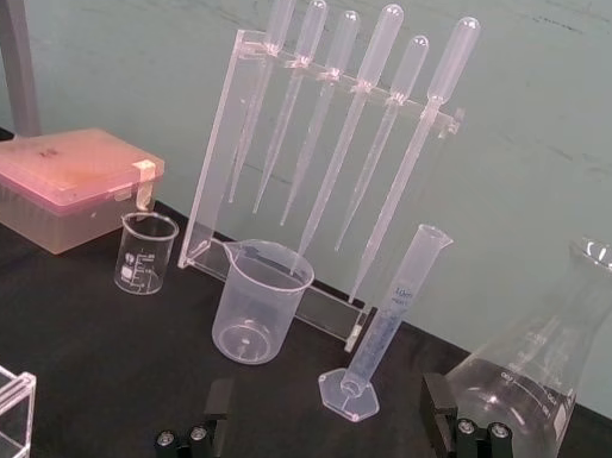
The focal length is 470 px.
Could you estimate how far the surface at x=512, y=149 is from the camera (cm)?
56.4 centimetres

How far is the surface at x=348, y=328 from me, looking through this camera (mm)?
374 millimetres

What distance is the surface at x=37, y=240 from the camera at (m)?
0.345 metres

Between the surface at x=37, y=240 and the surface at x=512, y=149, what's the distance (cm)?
51.0 centimetres

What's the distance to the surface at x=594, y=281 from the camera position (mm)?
261 millimetres

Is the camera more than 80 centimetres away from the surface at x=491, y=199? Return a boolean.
False

